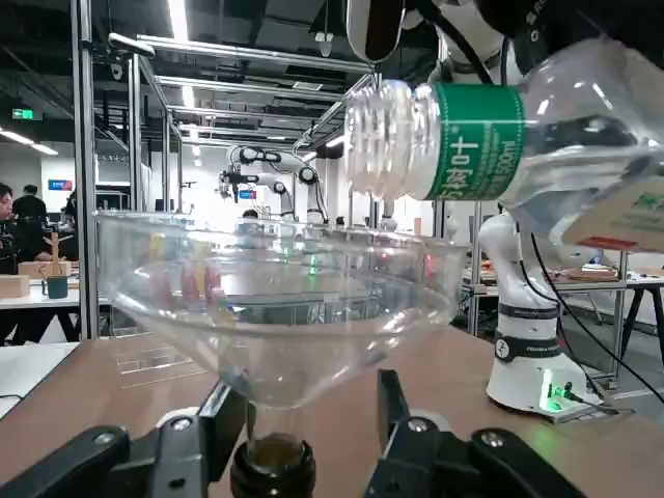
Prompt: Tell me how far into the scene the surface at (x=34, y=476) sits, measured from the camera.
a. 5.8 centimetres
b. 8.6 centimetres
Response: b. 8.6 centimetres

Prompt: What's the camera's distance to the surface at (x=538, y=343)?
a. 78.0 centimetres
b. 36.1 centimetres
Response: a. 78.0 centimetres

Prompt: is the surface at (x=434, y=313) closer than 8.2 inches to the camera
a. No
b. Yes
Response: b. Yes

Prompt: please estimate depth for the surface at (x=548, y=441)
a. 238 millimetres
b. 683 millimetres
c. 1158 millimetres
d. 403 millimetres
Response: b. 683 millimetres

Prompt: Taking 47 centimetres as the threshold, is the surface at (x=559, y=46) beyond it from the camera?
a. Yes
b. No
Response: b. No

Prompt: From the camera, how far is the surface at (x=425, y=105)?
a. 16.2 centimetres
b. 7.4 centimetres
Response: a. 16.2 centimetres

